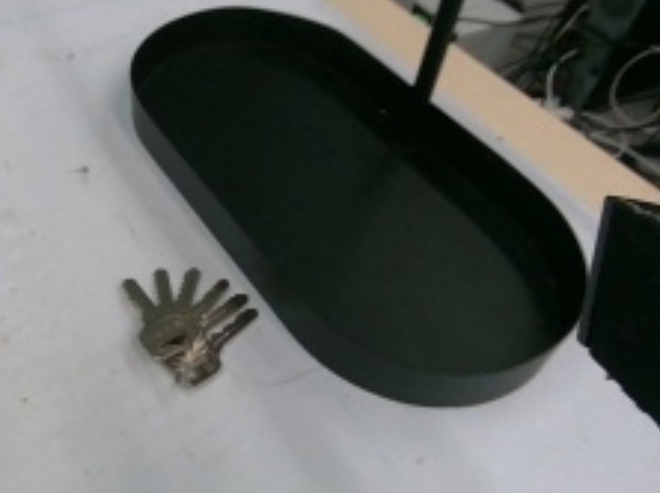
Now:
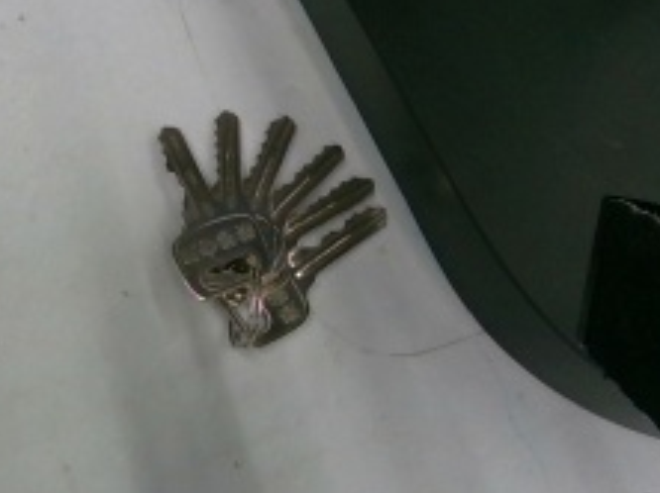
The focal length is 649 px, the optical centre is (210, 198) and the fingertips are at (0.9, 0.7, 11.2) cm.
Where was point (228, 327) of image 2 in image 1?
[175, 378]
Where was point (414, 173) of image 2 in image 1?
[271, 288]
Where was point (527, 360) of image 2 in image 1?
[351, 376]
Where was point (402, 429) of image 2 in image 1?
[284, 422]
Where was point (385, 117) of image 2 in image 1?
[250, 263]
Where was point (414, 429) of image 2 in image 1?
[291, 421]
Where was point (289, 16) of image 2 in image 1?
[189, 219]
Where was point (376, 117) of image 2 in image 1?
[245, 264]
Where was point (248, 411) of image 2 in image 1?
[193, 424]
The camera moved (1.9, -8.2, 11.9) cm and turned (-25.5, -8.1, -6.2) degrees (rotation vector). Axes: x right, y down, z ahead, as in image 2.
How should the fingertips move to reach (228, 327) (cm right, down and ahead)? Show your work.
Match in image 1: (175, 378)
Lens distortion: small
Without the rotation = (175, 378) rotated by (25.5, 8.1, 6.2) degrees = (265, 84)
Disparity in y = 84 - 327 = -243 px
Pixels from centre = 84 - 198 = -114 px
Depth = (focal length × move down - pixels from centre × move ahead) / disparity = (649 × (-8.2) - (-114) × 11.9) / (-243) = (-5321.8 - (-1356.6)) / (-243) = -3965.2 / (-243) = 16.3 cm
Right of the camera = (x - centre x) × depth / focal length = (228 - 210) × 16.3 / 649 = 0.5 cm
Down from the camera = (y - centre y) × depth / focal length = (327 - 198) × 16.3 / 649 = 3.2 cm
Offset = (right, down, depth) - fingertips = (0.5, 3.2, 16.3) - (0.9, 0.7, 11.2) = (-0.4, 2.5, 5.1) cm
Between the fingers? no
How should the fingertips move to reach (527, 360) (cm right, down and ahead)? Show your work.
Match in image 1: (351, 376)
Lens distortion: small
Without the rotation = (351, 376) rotated by (25.5, 8.1, 6.2) degrees = (442, 103)
Disparity in y = 103 - 360 = -257 px
Pixels from centre = 103 - 198 = -95 px
Depth = (focal length × move down - pixels from centre × move ahead) / disparity = (649 × (-8.2) - (-95) × 11.9) / (-257) = (-5321.8 - (-1130.5)) / (-257) = -4191.3 / (-257) = 16.3 cm
Right of the camera = (x - centre x) × depth / focal length = (527 - 210) × 16.3 / 649 = 8.0 cm
Down from the camera = (y - centre y) × depth / focal length = (360 - 198) × 16.3 / 649 = 4.1 cm
Offset = (right, down, depth) - fingertips = (8.0, 4.1, 16.3) - (0.9, 0.7, 11.2) = (7.1, 3.4, 5.1) cm
Between the fingers? no
